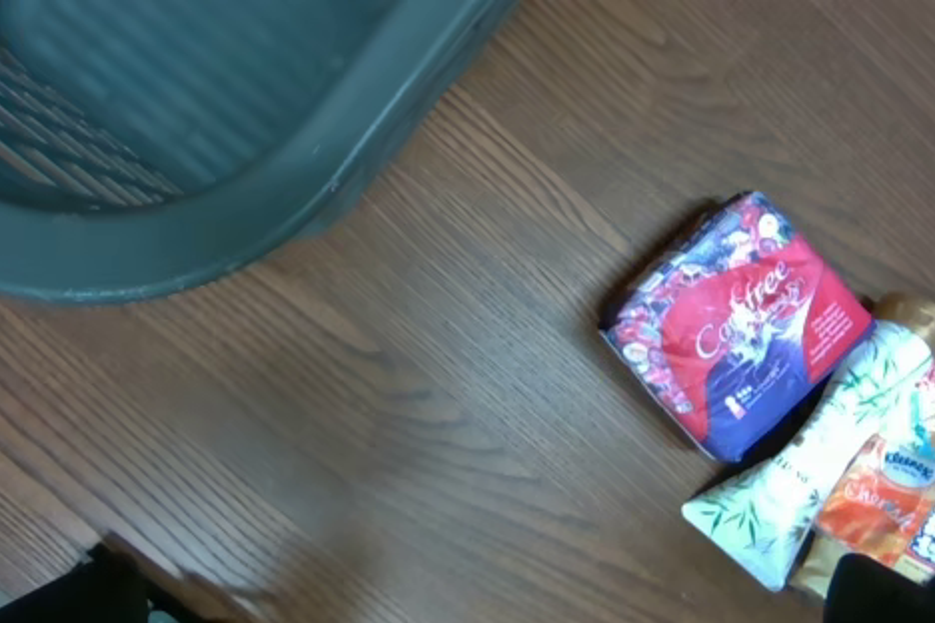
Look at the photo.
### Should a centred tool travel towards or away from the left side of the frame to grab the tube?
Away from.

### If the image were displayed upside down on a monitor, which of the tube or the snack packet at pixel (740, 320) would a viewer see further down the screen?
The snack packet.

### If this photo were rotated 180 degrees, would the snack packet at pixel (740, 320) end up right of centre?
No.

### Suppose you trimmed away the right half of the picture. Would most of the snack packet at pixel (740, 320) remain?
No.

